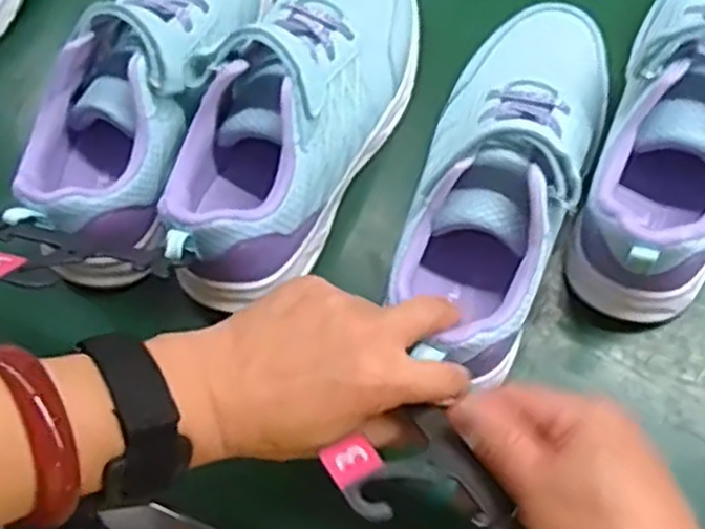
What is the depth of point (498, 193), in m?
0.395
